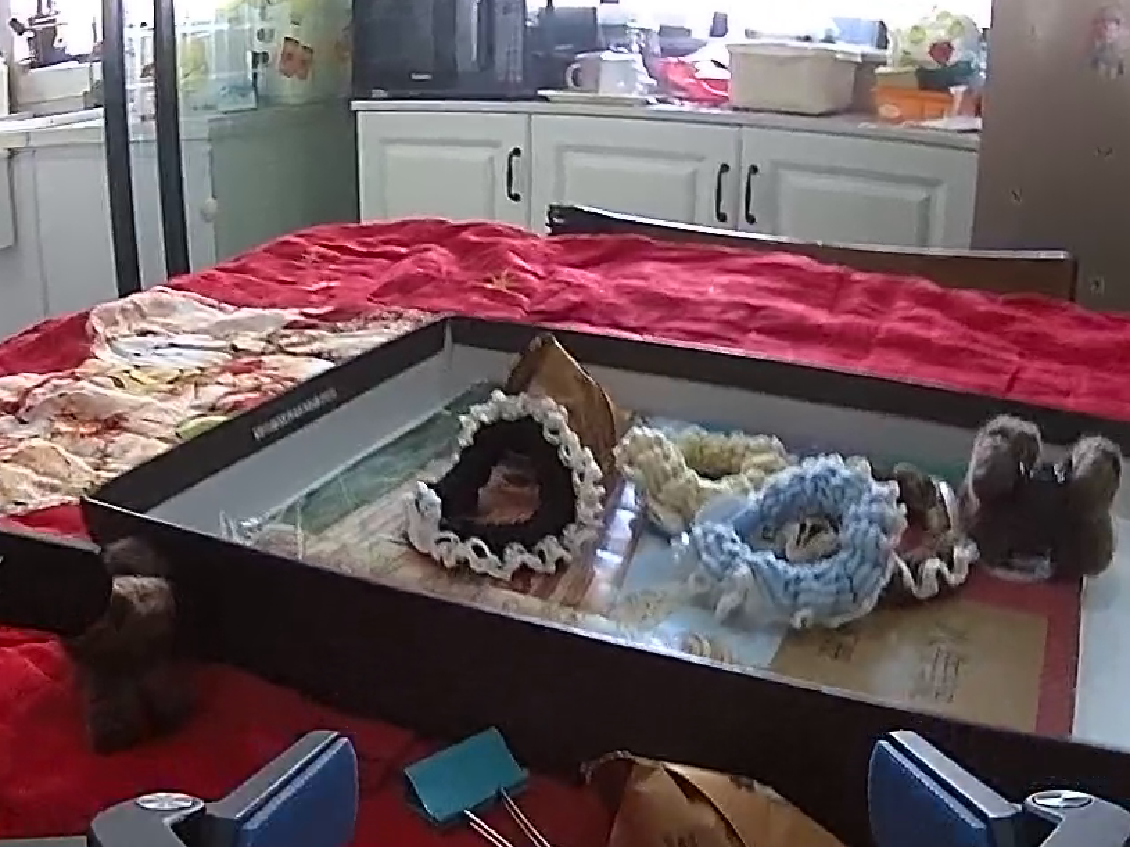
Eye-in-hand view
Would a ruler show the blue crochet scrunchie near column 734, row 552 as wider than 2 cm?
Yes.
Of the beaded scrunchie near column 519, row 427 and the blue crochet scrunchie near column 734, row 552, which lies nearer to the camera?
The blue crochet scrunchie.
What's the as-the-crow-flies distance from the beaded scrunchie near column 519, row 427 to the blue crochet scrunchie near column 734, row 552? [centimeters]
Approx. 9.2 cm.
